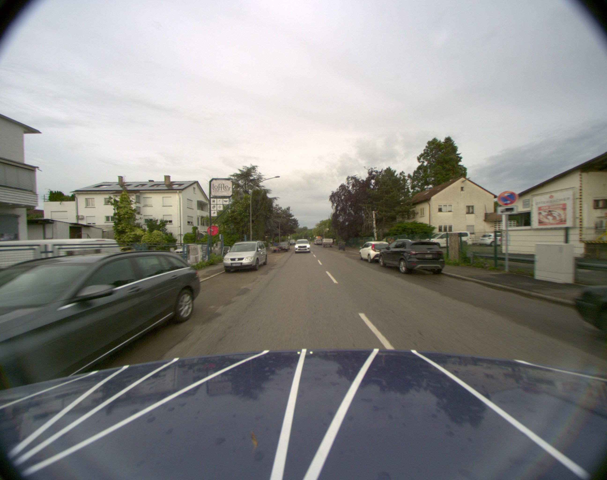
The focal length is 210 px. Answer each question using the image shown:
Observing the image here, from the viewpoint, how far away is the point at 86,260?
631 cm

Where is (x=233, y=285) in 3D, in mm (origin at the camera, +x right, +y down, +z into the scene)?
(-2854, 1697, 8501)

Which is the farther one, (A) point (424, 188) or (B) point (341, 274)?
(A) point (424, 188)

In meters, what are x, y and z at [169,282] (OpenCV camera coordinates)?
(-2.53, 0.75, 3.99)

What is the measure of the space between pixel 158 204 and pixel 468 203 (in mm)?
45187

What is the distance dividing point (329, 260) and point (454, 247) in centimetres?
814

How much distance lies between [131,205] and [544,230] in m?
42.1

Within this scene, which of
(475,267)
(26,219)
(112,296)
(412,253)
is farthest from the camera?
(26,219)

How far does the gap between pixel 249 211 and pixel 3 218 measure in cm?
1912

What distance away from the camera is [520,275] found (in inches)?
332

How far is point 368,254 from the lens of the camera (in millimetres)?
14817

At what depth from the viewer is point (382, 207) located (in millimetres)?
33695

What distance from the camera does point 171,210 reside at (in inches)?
1300

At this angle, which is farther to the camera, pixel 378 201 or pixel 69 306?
pixel 378 201

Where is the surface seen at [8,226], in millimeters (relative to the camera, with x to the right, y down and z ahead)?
(-18233, -993, 13106)

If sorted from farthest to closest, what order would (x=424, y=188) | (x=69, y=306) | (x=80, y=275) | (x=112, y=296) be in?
(x=424, y=188)
(x=112, y=296)
(x=80, y=275)
(x=69, y=306)

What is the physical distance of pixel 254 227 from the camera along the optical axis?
28.4 metres

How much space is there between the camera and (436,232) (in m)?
29.2

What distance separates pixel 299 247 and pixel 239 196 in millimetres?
10405

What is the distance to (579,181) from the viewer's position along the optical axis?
39.3 feet

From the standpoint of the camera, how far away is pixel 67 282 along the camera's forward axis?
2631 mm

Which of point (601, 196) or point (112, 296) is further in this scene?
point (601, 196)

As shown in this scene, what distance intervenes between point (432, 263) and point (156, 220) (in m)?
35.8
